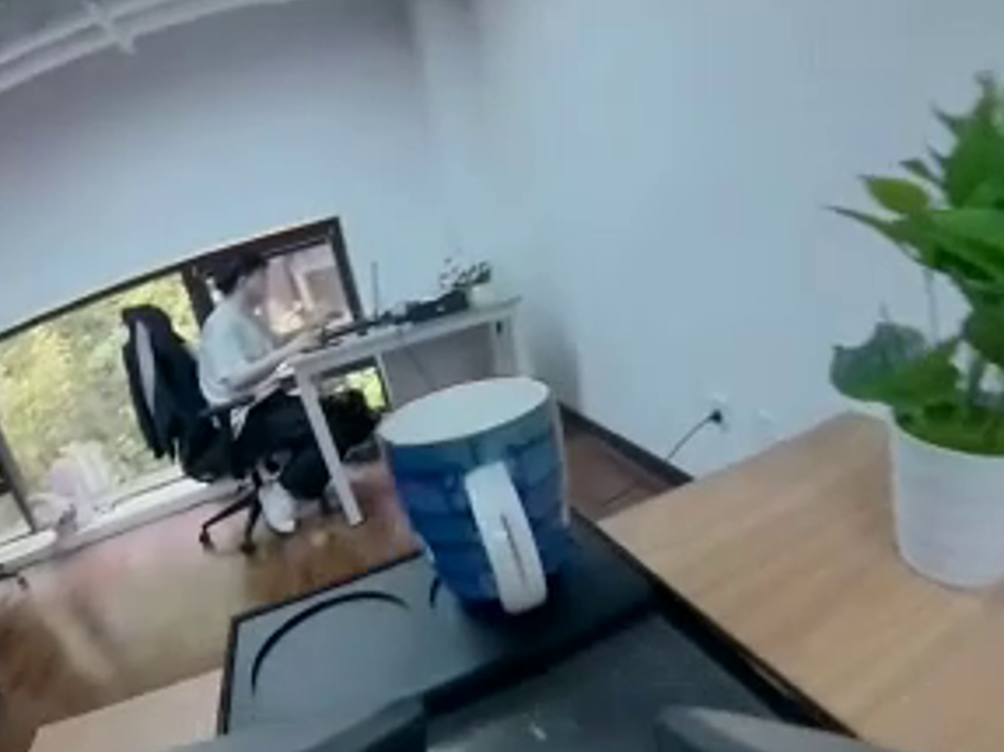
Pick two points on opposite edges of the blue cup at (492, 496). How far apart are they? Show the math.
Real size ≈ 6.5 cm
Endpoints: (413, 525), (565, 471)
Apparent size = sqrt((565 - 413)^2 + (525 - 471)^2) = 161 px
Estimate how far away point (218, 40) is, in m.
2.189
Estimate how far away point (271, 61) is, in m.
2.351
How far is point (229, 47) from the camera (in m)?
2.229
